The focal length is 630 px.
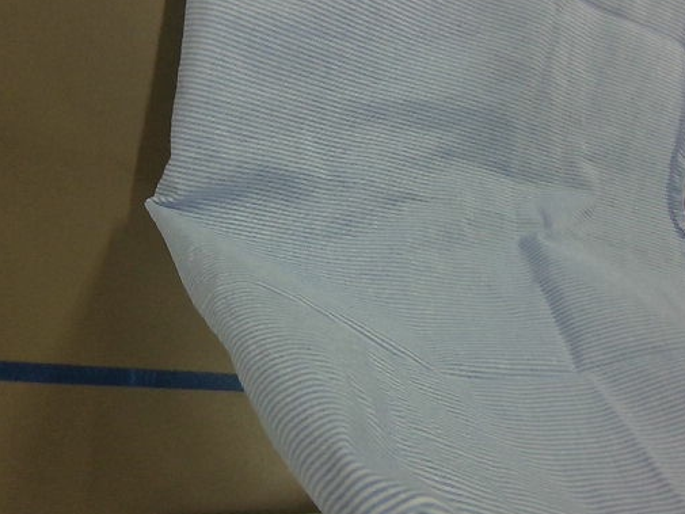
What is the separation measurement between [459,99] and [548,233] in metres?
0.100

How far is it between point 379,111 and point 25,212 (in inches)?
6.97

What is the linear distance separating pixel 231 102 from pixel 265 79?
0.021m

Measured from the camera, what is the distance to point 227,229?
29.4 cm

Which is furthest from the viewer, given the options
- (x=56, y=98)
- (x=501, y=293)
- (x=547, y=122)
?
(x=547, y=122)

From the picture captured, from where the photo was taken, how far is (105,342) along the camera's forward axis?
0.316 metres

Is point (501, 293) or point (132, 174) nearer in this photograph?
point (132, 174)

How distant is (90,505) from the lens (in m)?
0.330

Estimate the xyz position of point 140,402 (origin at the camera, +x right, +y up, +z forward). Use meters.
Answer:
(-0.105, -0.075, 0.329)

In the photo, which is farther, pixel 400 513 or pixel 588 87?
pixel 588 87

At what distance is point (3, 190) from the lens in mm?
287

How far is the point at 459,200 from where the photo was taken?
35.0cm

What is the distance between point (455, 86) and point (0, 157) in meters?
0.228

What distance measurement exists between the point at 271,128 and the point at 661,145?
28.4 centimetres

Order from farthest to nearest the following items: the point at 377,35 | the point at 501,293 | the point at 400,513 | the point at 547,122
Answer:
1. the point at 547,122
2. the point at 501,293
3. the point at 377,35
4. the point at 400,513

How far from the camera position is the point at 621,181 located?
16.37 inches

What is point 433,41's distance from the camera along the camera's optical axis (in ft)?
1.094

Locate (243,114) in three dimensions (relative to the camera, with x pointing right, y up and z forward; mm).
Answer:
(-46, 66, 292)

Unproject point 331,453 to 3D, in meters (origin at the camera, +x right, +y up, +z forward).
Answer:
(-0.003, -0.053, 0.172)

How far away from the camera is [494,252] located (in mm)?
357

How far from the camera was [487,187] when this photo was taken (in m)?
0.361

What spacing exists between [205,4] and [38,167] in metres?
0.107

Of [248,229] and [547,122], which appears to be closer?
[248,229]
